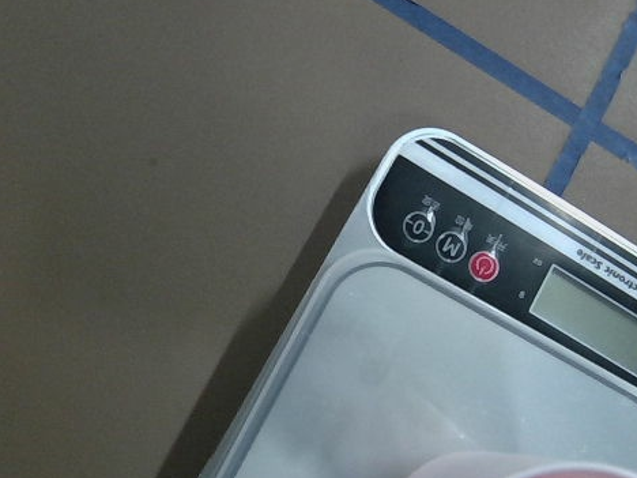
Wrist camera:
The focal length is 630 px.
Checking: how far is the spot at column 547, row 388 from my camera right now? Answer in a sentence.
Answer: The depth is 0.219 m.
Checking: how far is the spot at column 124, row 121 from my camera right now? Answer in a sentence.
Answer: The depth is 0.248 m.
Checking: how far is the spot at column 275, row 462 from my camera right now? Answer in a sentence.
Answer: The depth is 0.208 m.
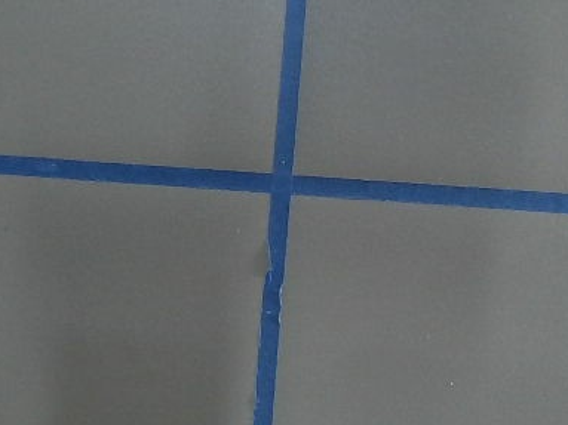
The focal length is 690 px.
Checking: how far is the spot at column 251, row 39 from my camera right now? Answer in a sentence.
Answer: The depth is 0.353 m.
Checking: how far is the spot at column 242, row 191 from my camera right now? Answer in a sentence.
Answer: The depth is 0.349 m.
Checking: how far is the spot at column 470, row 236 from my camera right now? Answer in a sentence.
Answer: The depth is 0.343 m.
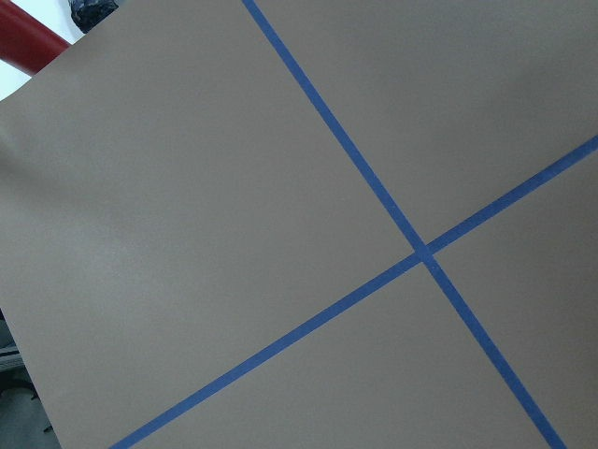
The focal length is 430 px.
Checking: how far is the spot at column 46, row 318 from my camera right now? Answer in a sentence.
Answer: The depth is 0.449 m.
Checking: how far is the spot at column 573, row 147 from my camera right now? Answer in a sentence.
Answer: The depth is 0.360 m.
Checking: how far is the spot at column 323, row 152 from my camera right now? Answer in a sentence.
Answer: The depth is 0.407 m.
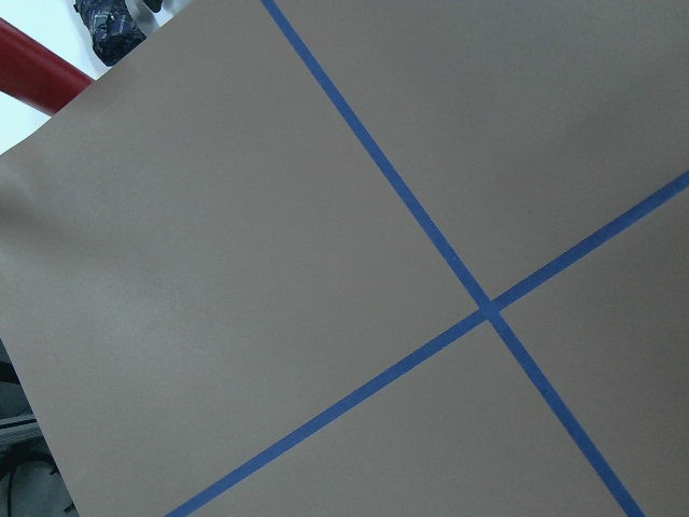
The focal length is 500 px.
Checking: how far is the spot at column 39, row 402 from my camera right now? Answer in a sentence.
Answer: The depth is 0.469 m.
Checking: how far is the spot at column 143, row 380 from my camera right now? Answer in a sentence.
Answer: The depth is 0.447 m.
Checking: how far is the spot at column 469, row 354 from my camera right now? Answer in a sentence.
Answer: The depth is 0.384 m.
